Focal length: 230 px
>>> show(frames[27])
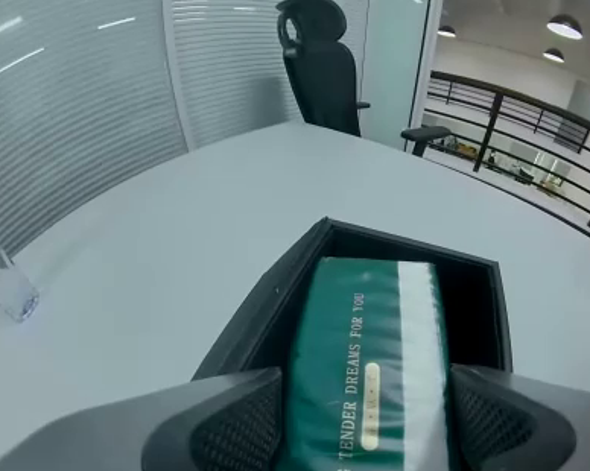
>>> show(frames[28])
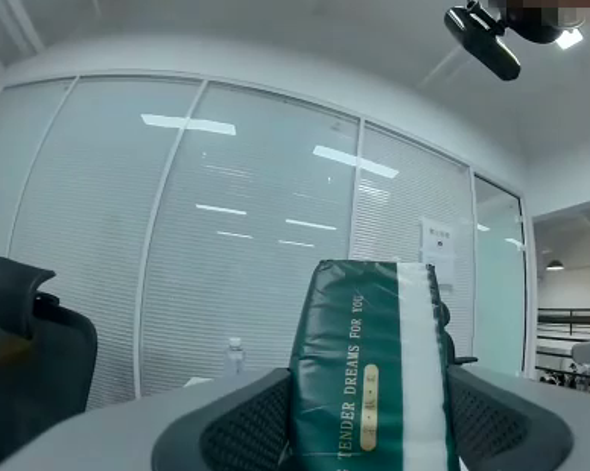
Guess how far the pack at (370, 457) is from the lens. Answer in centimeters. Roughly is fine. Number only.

5

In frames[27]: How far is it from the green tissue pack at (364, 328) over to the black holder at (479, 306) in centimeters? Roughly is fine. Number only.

8

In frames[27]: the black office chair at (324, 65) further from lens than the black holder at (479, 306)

yes

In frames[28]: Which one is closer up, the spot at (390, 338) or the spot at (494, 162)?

spot at (390, 338)

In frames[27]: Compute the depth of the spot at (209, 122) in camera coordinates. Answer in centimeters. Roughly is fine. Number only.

89

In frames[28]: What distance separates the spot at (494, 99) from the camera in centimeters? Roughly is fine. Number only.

185

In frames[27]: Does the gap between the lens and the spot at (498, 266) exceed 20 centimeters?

no

